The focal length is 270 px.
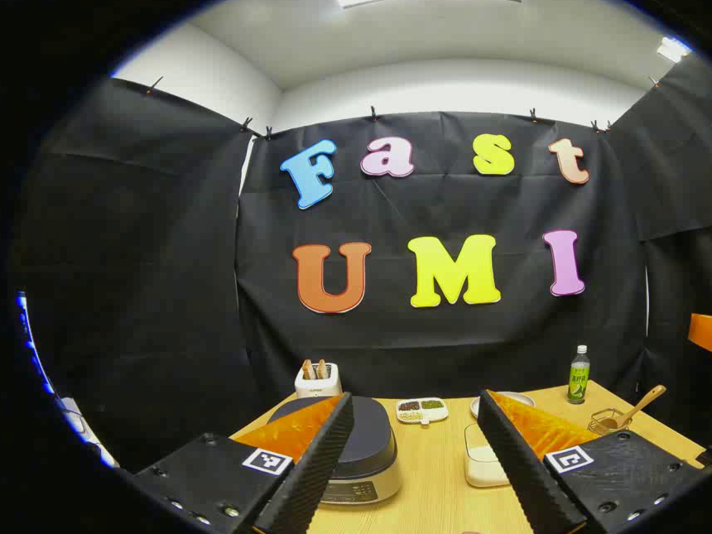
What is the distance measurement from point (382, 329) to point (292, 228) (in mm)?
564

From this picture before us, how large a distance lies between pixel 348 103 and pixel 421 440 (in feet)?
5.290

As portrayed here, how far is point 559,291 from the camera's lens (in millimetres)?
737

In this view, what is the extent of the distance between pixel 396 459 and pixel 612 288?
3.189 feet

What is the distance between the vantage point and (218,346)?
34.98 inches

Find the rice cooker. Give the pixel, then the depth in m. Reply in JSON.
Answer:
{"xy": [363, 449], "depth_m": 0.283}

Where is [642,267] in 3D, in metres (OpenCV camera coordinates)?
(1.038, -0.026, 0.536)

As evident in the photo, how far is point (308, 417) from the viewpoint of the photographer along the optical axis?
0.367ft

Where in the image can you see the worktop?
(433, 502)

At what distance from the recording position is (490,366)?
79.7 centimetres

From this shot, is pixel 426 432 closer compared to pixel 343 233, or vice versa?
pixel 426 432

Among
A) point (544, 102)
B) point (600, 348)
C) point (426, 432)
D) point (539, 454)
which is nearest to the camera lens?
point (539, 454)

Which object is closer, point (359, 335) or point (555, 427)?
point (555, 427)

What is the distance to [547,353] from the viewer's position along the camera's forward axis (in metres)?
0.736

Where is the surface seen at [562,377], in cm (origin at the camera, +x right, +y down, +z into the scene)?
(76.9, 49.3, 69.8)

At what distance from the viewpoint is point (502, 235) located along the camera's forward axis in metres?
0.840

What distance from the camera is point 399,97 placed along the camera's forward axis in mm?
1092

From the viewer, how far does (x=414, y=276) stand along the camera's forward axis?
0.910m

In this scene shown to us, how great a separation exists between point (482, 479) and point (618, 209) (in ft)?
3.663
